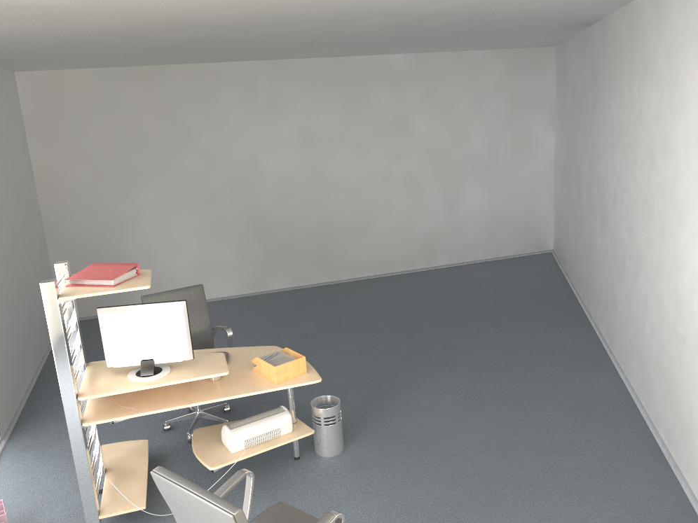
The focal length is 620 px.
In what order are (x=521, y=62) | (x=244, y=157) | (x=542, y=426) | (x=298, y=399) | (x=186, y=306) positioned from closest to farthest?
1. (x=186, y=306)
2. (x=542, y=426)
3. (x=298, y=399)
4. (x=244, y=157)
5. (x=521, y=62)

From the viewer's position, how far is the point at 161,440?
4712mm

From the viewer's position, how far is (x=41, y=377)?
6.08 m

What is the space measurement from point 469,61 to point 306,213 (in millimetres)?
3060

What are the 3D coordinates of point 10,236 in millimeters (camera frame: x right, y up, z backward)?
(-3212, 239, -5909)

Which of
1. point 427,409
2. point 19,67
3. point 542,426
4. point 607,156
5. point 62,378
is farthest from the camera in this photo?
point 19,67

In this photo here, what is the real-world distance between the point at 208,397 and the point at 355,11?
2746 mm

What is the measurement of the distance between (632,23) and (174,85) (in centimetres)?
509

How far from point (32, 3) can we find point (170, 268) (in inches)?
195

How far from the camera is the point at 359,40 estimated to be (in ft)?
20.2

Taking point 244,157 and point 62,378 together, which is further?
point 244,157

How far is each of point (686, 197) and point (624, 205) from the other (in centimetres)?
147

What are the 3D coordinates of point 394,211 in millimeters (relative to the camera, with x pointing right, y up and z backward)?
(639, 702, -8651)

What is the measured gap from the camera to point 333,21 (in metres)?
4.69

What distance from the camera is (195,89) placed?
7579mm

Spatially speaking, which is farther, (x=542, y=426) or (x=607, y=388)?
(x=607, y=388)

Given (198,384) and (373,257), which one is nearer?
(198,384)

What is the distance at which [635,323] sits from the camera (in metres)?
4.82

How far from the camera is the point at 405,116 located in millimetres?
8404

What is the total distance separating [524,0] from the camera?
4299 millimetres

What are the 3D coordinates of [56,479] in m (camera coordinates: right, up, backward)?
(-2.02, -1.50, -4.29)

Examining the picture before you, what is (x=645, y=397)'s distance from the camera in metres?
4.59

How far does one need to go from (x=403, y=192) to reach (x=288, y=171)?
165 cm
